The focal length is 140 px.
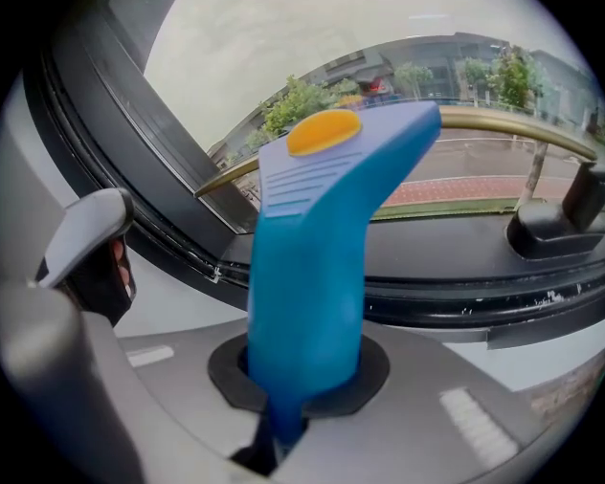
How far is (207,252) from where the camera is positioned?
0.645ft

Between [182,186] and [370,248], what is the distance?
25.0cm

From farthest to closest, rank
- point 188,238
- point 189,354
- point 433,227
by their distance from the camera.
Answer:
1. point 188,238
2. point 433,227
3. point 189,354

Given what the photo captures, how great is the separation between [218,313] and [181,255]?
0.166 m

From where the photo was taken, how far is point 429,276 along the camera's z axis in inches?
3.15

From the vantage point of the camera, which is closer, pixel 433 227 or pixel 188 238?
pixel 433 227

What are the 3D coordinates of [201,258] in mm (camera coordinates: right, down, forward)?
(-152, 26, 193)

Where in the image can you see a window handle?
(550, 223)

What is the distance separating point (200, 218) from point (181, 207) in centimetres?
3.2

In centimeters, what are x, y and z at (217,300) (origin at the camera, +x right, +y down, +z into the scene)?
(-18.2, 12.7, 27.4)

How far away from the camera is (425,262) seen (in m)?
0.084

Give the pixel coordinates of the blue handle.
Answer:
(305, 283)

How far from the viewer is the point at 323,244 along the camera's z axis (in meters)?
0.049

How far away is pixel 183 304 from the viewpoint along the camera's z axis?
0.708 feet

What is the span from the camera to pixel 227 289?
0.819 ft

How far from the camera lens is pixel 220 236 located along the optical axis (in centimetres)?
21.2

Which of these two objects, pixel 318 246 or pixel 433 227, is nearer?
pixel 318 246

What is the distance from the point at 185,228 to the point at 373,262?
0.750 feet

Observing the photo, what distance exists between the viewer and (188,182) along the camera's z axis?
17.6cm

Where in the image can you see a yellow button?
(321, 131)
